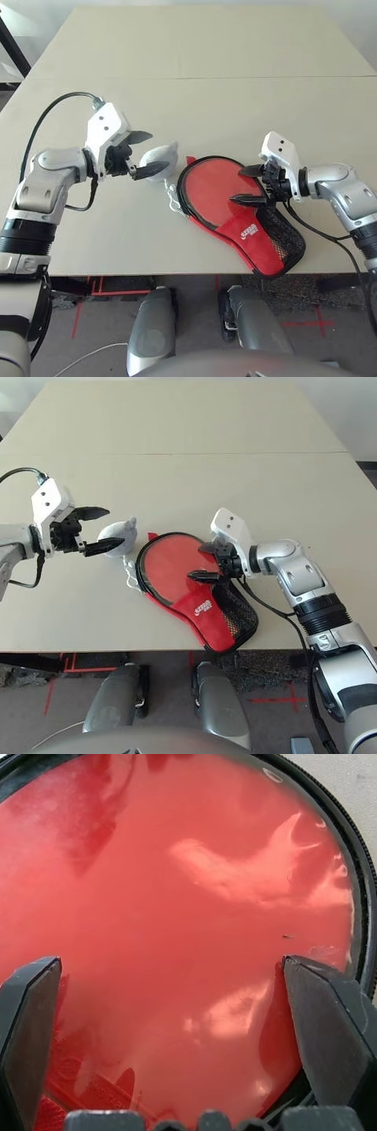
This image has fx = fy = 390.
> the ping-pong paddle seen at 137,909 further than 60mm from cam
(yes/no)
yes
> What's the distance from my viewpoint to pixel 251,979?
The camera sees pixel 251,979 at a depth of 134mm.
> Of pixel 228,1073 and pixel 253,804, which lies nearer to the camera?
Of pixel 228,1073 and pixel 253,804, the camera is closer to pixel 228,1073.
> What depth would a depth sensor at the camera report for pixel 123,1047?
From the lens, pixel 123,1047 is about 121mm away.
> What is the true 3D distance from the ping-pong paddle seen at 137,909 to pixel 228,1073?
The estimated distance from pixel 228,1073 to the ping-pong paddle seen at 137,909 is 65mm.
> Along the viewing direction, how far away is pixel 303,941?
The range from the camera to pixel 303,941 is 140mm.
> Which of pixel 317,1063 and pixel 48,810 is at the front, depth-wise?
For pixel 317,1063 versus pixel 48,810, closer to the camera is pixel 317,1063.
